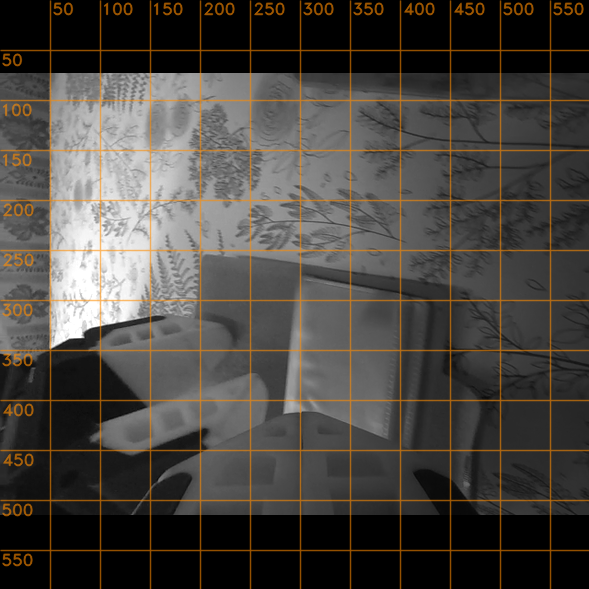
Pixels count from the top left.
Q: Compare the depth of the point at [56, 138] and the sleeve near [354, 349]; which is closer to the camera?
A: The sleeve near [354, 349] is closest.
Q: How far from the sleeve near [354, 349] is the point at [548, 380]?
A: I'd say 6.8 cm.
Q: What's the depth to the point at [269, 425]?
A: The depth is 8.2 cm.
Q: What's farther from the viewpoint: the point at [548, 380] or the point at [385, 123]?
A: The point at [385, 123] lies farther out.
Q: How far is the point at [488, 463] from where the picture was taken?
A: The point at [488, 463] sits about 12.5 cm away.
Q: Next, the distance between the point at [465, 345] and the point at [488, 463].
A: Close to 4.2 cm.
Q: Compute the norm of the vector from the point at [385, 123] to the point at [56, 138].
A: About 53.6 cm.
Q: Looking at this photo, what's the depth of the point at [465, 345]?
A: I'd say 13.0 cm.
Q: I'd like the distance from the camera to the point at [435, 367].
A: Depth: 13.0 cm.
